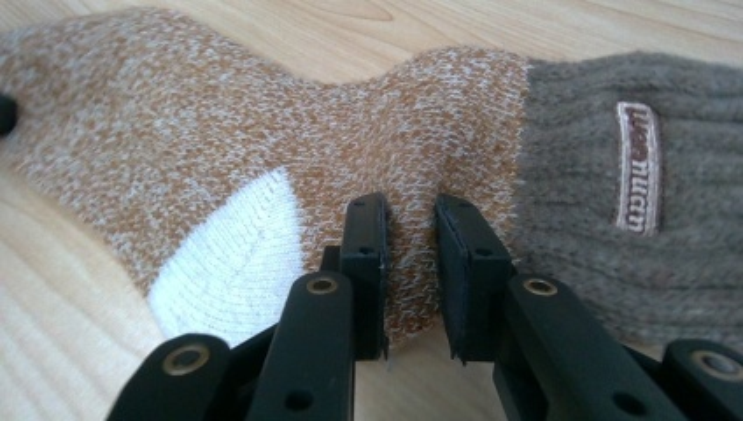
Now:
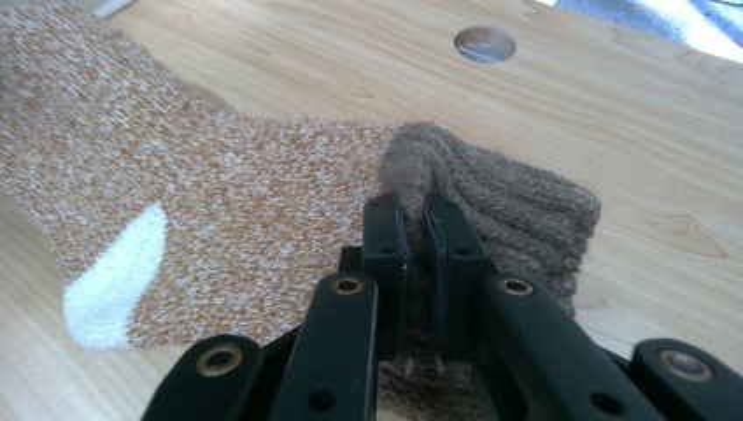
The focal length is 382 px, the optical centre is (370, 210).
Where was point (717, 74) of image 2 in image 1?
out of view
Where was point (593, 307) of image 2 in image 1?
out of view
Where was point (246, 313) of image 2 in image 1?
out of view
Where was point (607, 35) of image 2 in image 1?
out of view
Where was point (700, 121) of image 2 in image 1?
out of view
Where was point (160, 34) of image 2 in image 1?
out of view
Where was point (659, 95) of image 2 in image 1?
out of view
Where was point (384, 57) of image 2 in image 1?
out of view
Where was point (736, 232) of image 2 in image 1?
out of view
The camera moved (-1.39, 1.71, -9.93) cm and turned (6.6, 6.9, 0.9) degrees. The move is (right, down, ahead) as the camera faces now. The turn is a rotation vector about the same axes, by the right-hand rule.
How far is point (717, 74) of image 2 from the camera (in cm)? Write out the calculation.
Match in image 1: out of view, so can't triangulate
Estimated depth ≈ 28.4 cm
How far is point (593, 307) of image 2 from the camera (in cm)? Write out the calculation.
Match in image 1: out of view, so can't triangulate
Estimated depth ≈ 19.1 cm
